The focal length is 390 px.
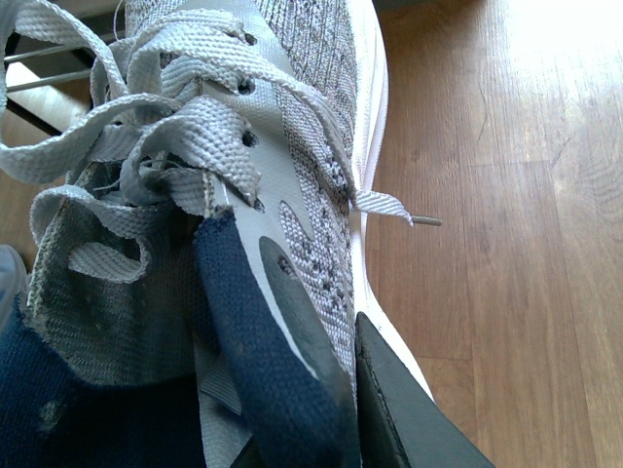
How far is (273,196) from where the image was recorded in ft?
0.256

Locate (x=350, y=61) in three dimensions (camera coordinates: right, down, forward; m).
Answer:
(0.013, -0.058, 0.127)

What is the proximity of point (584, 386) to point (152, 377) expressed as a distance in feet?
1.548

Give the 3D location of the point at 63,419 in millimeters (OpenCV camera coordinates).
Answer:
(-53, 39, 82)

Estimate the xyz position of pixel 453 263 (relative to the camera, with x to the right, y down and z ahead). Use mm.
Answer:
(178, 32, 489)

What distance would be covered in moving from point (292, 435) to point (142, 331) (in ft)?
0.176

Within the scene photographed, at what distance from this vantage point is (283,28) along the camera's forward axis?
0.110 meters

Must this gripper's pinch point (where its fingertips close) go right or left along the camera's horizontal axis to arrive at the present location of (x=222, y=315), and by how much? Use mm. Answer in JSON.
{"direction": "left", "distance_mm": 23}

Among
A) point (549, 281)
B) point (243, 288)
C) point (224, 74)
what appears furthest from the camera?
point (549, 281)

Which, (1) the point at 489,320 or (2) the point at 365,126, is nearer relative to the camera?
(2) the point at 365,126

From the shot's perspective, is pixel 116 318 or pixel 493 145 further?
pixel 493 145

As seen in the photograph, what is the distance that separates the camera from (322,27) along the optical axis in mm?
118

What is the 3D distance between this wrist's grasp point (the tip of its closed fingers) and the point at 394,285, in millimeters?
414

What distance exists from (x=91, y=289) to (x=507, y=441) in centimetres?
46.6

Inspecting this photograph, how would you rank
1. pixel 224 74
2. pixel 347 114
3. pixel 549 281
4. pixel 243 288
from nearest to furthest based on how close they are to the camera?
pixel 243 288 < pixel 224 74 < pixel 347 114 < pixel 549 281

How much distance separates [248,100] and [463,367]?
446 millimetres

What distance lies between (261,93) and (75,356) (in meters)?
0.071

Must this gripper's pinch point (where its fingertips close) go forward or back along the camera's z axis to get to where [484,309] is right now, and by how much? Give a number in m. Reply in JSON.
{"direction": "forward", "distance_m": 0.361}

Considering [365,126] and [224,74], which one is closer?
[224,74]

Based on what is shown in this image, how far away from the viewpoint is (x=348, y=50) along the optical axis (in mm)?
126

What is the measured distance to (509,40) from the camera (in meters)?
0.572

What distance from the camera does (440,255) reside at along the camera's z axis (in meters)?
0.496

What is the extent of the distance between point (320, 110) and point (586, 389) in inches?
18.43

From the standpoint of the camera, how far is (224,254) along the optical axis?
0.065m

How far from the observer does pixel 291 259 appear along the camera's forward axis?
75mm

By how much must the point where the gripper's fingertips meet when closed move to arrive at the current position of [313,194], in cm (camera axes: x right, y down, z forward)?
(-0.7, -3.3, -1.1)

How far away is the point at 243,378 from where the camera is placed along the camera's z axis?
0.063 m
